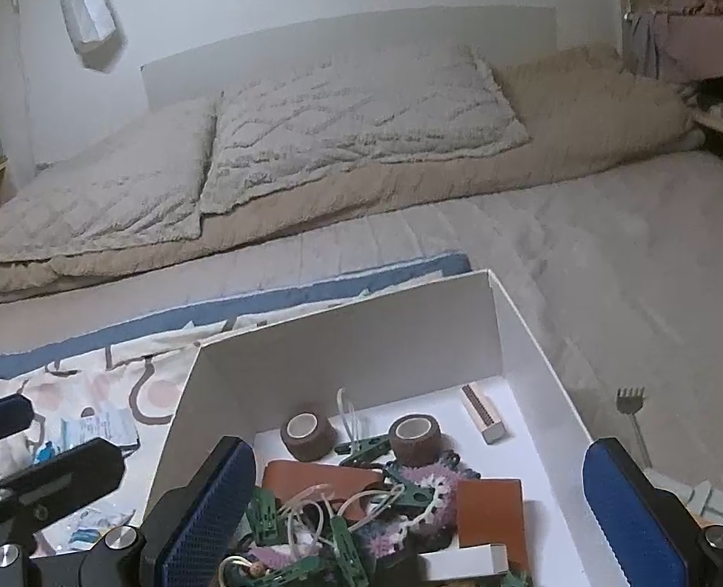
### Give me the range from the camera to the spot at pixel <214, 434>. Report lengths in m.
0.359 m, roughly.

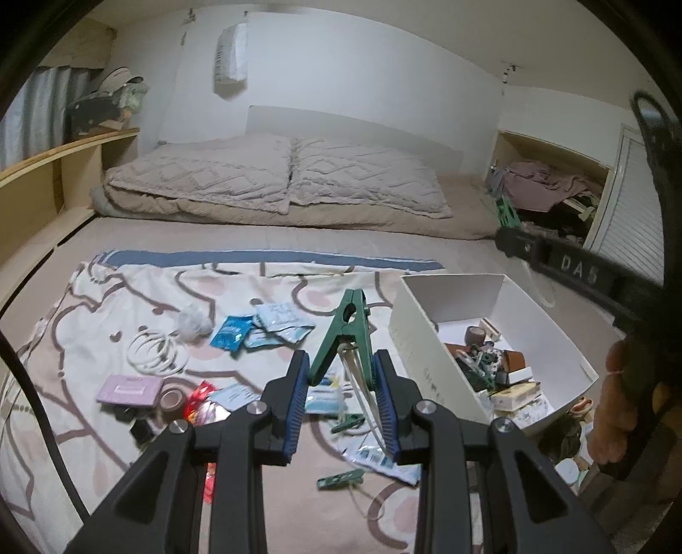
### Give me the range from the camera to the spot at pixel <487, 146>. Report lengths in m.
1.223 m, roughly.

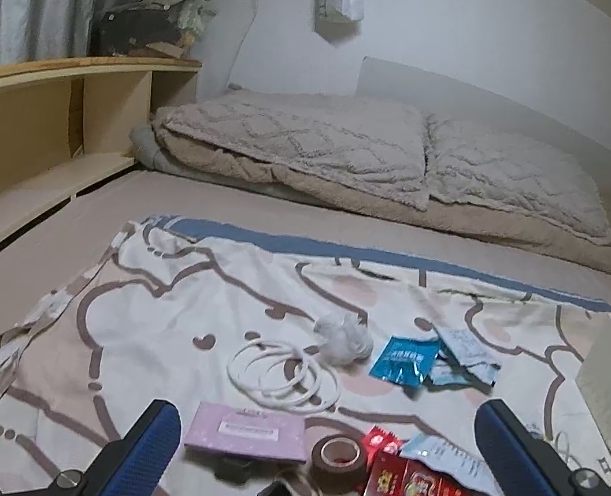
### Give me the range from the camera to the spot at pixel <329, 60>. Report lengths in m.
1.094 m, roughly.

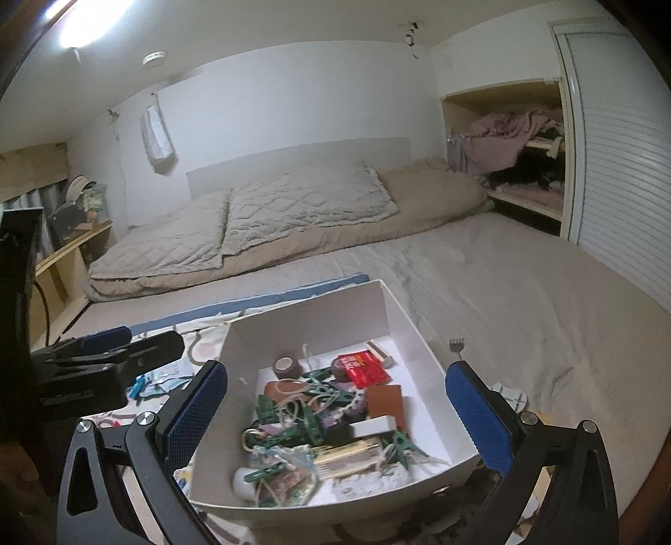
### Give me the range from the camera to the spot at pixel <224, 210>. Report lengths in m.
0.979 m, roughly.

